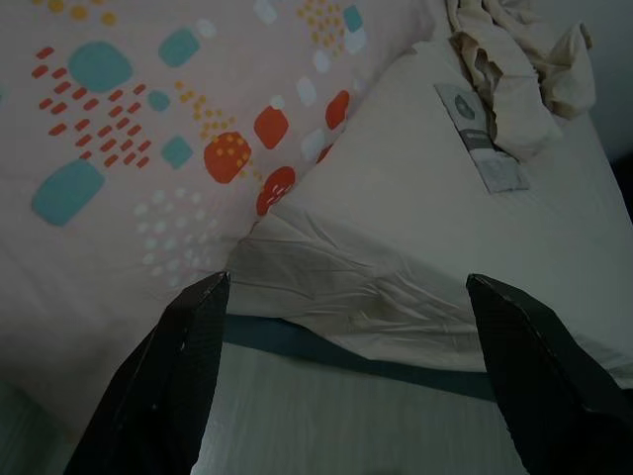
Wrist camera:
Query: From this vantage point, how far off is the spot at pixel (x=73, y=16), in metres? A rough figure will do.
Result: Somewhere near 0.23 metres.
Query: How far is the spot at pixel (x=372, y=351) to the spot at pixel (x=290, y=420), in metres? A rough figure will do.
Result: Estimated: 0.27 metres.
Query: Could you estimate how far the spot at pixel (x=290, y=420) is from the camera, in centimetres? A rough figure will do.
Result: 77 centimetres from the camera.
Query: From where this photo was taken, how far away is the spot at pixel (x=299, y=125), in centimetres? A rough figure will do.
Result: It's 32 centimetres away.
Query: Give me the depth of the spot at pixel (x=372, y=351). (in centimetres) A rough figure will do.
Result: About 63 centimetres from the camera.
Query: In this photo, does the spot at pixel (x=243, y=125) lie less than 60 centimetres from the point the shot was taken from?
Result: yes
